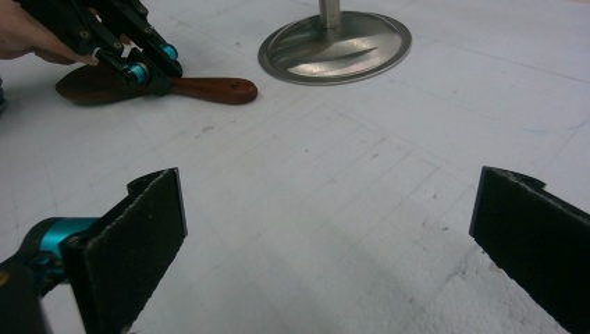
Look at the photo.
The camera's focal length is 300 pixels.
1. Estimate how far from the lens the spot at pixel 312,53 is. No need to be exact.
28cm.
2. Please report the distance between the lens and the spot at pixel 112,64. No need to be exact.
24cm.
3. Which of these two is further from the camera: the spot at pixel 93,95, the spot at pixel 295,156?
The spot at pixel 93,95.
